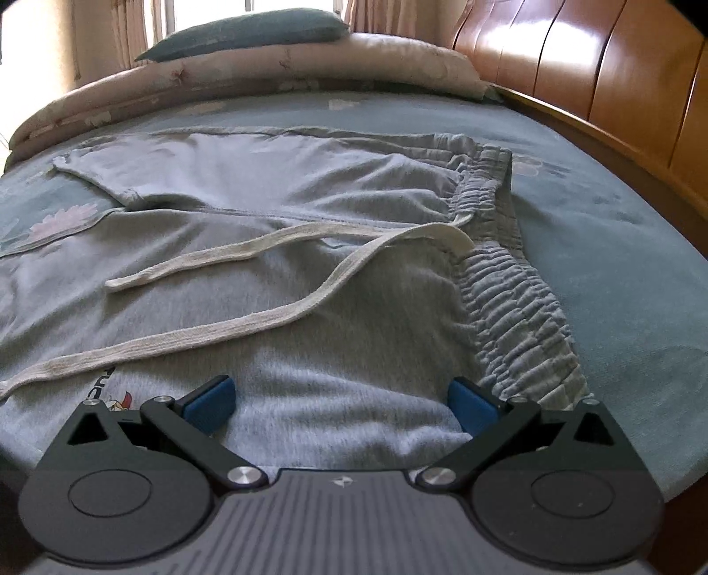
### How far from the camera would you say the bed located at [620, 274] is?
0.199 metres

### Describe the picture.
A grey garment with a pale drawstring lies on a blue-green bed in front of a two-fingered gripper, with a rolled pinkish quilt and a pillow behind it.

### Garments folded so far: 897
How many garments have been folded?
897 garments

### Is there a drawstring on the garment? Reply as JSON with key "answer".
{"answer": "yes"}

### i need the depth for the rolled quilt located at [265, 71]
0.728 metres

